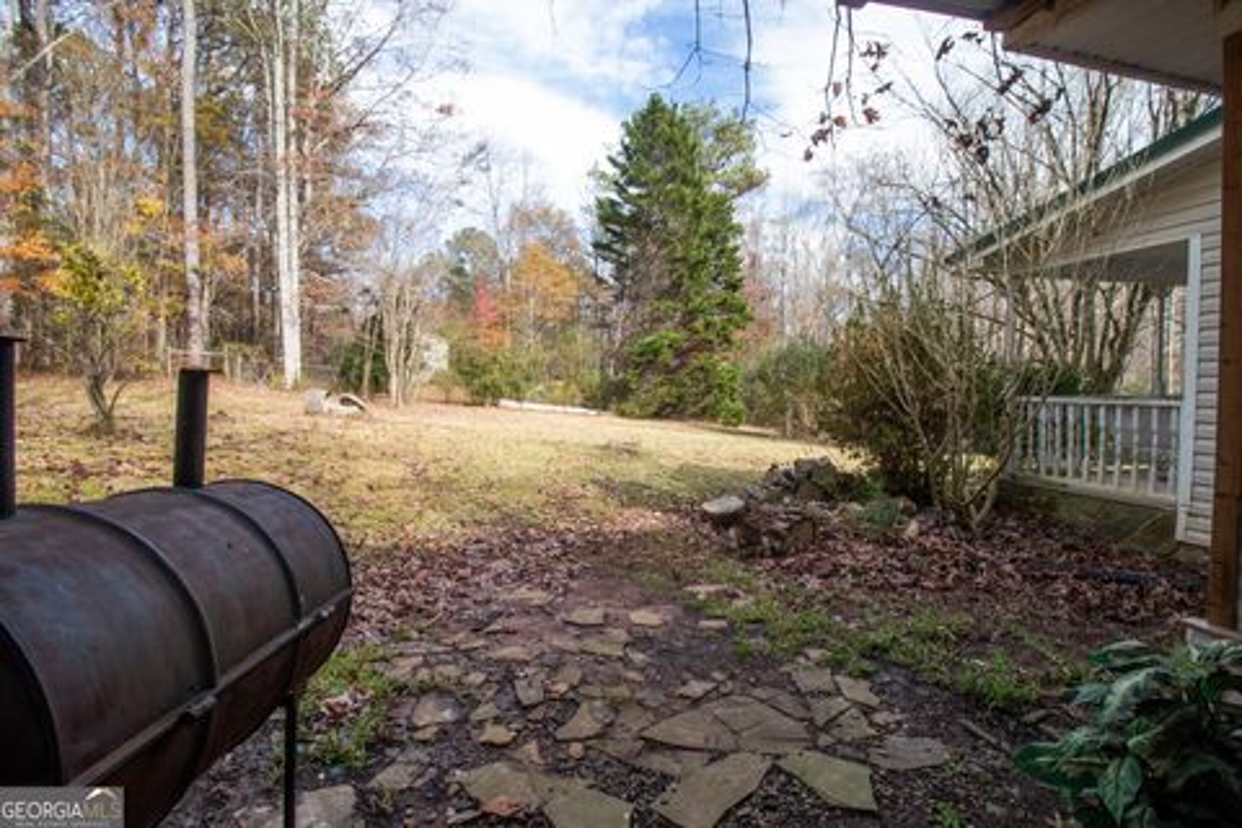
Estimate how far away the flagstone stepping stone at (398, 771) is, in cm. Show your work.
Edge pixels: (376, 790), (424, 752)
Physical size ≈ 23.4 cm
Apparent size = √((424 - 376)² + (790 - 752)²) = 61 px
Focal length ≈ 700 px
Distance from the camera = focal length × physical size / apparent size = 700 × 23.4 / 61 = 268.5 cm
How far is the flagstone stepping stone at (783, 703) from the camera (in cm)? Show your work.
Edge pixels: (751, 688), (811, 716)
Physical size ≈ 30.5 cm
Apparent size = √((811 - 751)² + (716 - 688)²) = 66 px
Distance from the camera = focal length × physical size / apparent size = 700 × 30.5 / 66 = 323.5 cm
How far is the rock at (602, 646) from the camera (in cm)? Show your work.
Edge pixels: (580, 643), (624, 652)
Physical size ≈ 24.9 cm
Apparent size = √((624 - 580)² + (652 - 643)²) = 45 px
Distance from the camera = focal length × physical size / apparent size = 700 × 24.9 / 45 = 387.3 cm
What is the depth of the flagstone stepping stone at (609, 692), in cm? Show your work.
Edge pixels: (579, 692), (632, 692)
Physical size ≈ 25.4 cm
Apparent size = 632 - 579 = 53 px
Distance from the camera = focal length × physical size / apparent size = 700 × 25.4 / 53 = 335.5 cm
